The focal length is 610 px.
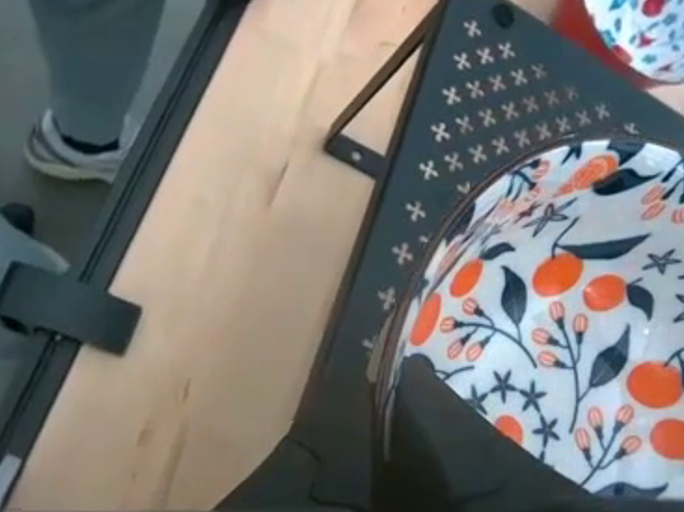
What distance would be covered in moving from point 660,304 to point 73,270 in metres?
0.244

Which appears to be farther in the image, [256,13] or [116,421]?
[256,13]

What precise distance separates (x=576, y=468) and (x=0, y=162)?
3.634ft

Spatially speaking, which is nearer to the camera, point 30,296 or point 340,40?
point 30,296

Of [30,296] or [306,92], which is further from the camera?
[306,92]

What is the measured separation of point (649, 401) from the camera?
14.8cm

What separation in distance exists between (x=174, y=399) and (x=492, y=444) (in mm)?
238

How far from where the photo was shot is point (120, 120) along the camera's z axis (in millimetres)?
915

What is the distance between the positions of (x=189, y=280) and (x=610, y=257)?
0.691ft

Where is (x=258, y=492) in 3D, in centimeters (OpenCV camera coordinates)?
(-0.9, 2.4, 5.9)

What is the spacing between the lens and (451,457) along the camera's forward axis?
68mm

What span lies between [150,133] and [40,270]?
0.092m

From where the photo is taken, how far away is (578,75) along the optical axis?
0.246 metres

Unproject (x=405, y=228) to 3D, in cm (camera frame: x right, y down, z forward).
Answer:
(2.0, -0.9, 19.5)

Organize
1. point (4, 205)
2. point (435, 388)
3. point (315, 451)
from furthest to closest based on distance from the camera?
point (4, 205) → point (435, 388) → point (315, 451)

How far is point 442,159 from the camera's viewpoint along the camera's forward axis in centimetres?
20.8

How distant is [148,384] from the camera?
0.922 feet

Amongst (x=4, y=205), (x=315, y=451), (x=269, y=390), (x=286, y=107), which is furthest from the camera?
(x=4, y=205)

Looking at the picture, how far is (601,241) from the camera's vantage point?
145 millimetres

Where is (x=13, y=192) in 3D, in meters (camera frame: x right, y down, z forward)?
(-0.564, -0.109, 1.011)

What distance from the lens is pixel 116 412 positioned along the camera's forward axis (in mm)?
272

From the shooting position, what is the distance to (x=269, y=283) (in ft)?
1.041

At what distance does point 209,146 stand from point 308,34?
100 millimetres
